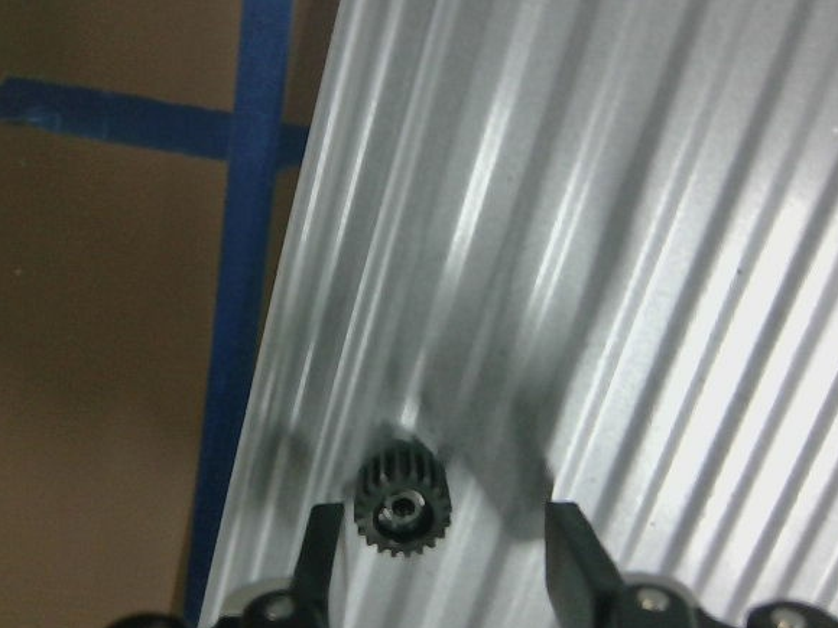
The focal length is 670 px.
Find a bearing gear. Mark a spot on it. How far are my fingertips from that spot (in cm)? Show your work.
Where the fingertips would meet: pixel (443, 540), depth ≈ 16.0 cm
Bearing gear: pixel (402, 507), depth ≈ 14.7 cm
Ahead = object depth - fingertip depth = 14.7 - 16.0 = -1.3 cm
Right of the fingertips ≈ -1.0 cm
Down from the fingertips ≈ -1.2 cm
Total distance = √(ahead² + right² + down²) = √((-1.3)² + (-1.0)² + (-1.2)²) = 2.0 cm
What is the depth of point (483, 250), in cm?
14.4
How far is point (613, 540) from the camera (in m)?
0.162
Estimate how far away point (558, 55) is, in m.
0.134
